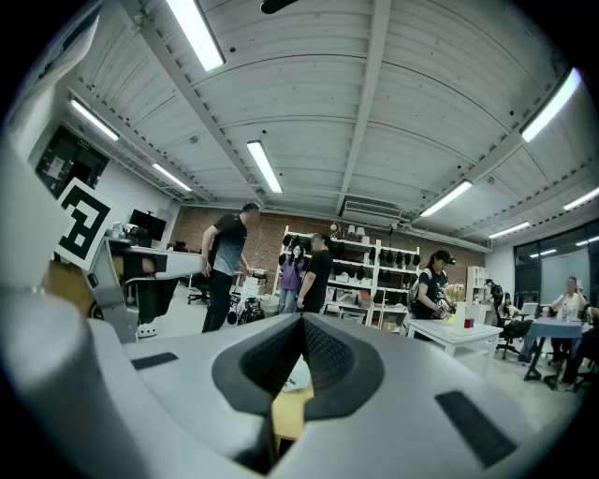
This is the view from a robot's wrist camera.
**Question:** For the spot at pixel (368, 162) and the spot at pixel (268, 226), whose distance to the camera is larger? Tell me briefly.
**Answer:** The spot at pixel (268, 226) is the more distant one.

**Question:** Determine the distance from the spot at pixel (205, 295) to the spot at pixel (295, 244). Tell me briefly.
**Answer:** My estimate is 7.3 ft.

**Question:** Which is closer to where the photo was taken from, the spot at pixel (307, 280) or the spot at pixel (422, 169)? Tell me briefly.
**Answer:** the spot at pixel (307, 280)

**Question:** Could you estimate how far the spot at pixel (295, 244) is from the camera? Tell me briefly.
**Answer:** Estimated at 9.6 ft.

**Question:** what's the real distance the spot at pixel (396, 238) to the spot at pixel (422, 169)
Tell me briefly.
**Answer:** Straight line: 6.6 ft.

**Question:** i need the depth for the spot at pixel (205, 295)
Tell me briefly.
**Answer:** About 8.5 ft from the camera.

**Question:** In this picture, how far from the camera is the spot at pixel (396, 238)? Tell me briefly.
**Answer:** I'd say 10.9 ft.

